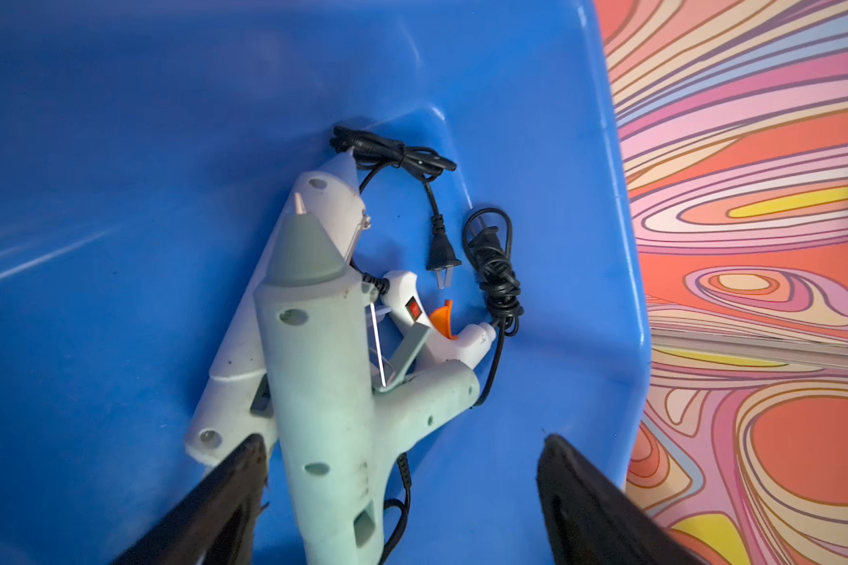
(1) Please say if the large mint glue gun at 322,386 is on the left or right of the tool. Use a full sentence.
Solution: The large mint glue gun at 322,386 lies to the gripper's left.
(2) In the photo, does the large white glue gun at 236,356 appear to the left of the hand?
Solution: Yes.
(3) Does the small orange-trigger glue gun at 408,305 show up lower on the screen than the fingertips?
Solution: No.
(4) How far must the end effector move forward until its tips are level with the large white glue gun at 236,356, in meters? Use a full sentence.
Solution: The approach-axis offset between the TCP and the large white glue gun at 236,356 is 0.052 meters.
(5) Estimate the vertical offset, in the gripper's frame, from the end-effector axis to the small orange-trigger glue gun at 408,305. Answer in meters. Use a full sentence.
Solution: For the arm to point straight at the small orange-trigger glue gun at 408,305, its up/down shift in the gripper frame is 0.039 meters down.
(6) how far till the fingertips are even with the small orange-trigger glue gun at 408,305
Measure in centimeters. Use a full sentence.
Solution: The fingertips would come level with the small orange-trigger glue gun at 408,305 after a forward move of 13.4 centimeters.
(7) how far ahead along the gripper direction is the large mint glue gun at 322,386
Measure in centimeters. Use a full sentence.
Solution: The remaining forward travel before the fingers are even with the large mint glue gun at 322,386 is 2.6 centimeters.
